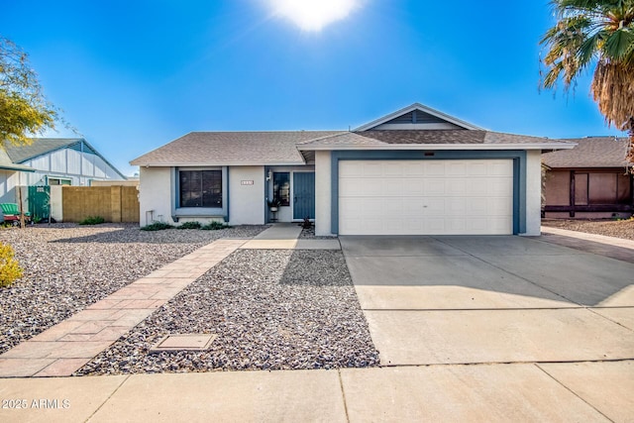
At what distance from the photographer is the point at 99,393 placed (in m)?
2.44

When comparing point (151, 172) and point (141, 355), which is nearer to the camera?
point (141, 355)

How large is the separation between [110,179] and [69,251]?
25.3 m

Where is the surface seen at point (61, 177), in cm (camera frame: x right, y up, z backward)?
(-1807, 239, -2327)

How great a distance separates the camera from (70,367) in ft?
9.21

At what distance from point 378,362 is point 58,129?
11510 mm

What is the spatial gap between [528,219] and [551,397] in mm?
9187

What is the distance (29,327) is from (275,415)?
10.7 feet

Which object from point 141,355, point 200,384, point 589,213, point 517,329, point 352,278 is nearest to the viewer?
point 200,384

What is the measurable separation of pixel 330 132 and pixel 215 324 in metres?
15.6

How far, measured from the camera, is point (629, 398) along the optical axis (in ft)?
7.82

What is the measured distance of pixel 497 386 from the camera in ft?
8.31

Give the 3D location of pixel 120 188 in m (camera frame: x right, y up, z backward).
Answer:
(-9.32, 1.08, -15.57)

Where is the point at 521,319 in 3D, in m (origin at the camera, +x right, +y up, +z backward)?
(2.38, -1.25, -3.82)

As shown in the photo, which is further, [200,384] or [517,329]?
[517,329]

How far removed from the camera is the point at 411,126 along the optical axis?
12109 mm

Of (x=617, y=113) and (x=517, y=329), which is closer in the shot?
(x=517, y=329)

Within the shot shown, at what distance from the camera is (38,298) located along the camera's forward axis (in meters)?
4.59

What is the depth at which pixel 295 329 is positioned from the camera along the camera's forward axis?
140 inches

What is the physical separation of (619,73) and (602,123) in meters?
1.69

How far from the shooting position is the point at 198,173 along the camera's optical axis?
13.9 meters

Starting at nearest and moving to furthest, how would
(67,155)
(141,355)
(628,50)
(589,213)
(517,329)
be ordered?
(141,355) < (517,329) < (628,50) < (589,213) < (67,155)

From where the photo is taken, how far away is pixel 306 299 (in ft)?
14.9
